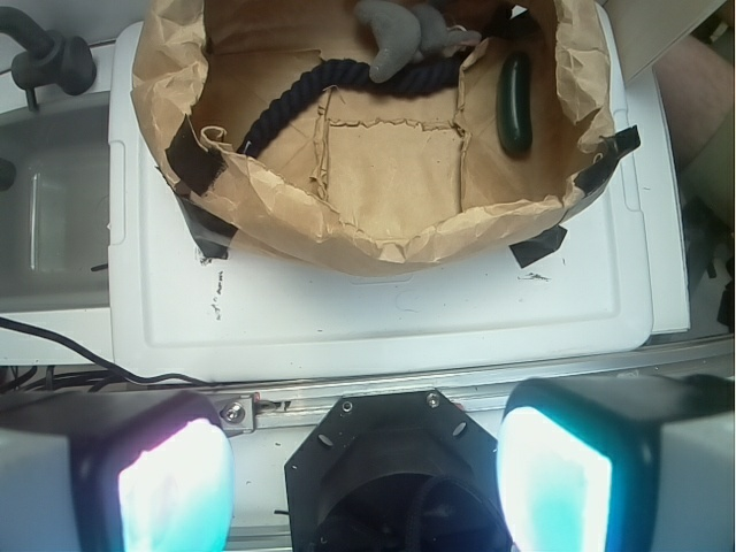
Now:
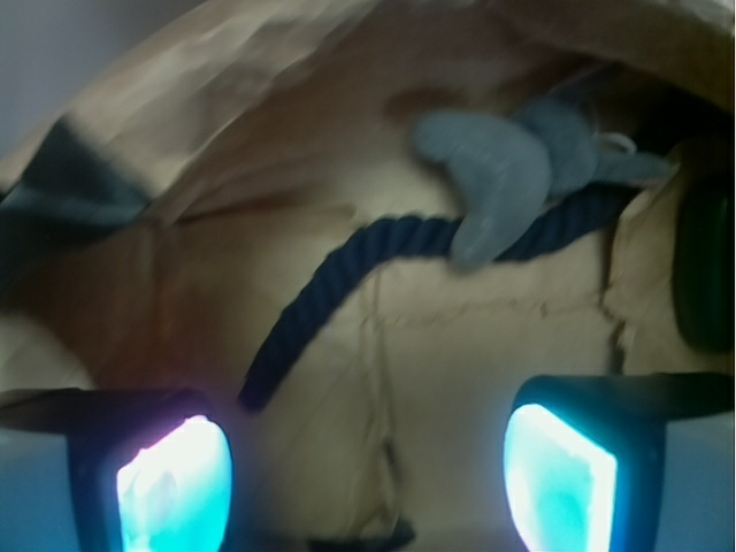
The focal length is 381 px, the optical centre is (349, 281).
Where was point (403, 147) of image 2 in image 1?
[352, 30]
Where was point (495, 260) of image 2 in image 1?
[396, 96]
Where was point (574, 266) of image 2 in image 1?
[440, 104]
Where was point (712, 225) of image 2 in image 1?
[511, 75]
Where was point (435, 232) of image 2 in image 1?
[362, 69]
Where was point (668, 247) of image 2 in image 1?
[493, 96]
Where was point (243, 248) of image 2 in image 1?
[252, 73]
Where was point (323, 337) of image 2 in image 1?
[292, 127]
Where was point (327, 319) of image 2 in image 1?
[296, 116]
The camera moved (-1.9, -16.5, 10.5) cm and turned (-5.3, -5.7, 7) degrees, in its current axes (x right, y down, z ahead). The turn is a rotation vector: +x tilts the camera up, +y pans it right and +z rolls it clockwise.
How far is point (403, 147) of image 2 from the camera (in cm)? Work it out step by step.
In image 1: (352, 30)
Lens distortion: too large to triangulate
Depth ≈ 16.3 cm
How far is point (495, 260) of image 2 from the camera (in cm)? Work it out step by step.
In image 1: (396, 96)
Lens distortion: small
Without the rotation = (396, 96) rotated by (5.3, 5.7, -7) degrees = (412, 40)
Parallax in y = 40 - 260 = -220 px
Pixels from centre = 40 - 281 = -241 px
Depth = (focal length · move down - pixels from centre · move ahead) / parallax = (381 · (-16.5) - (-241) · 10.5) / (-220) = (-6286.5 - (-2530.5)) / (-220) = -3756 / (-220) = 17.1 cm
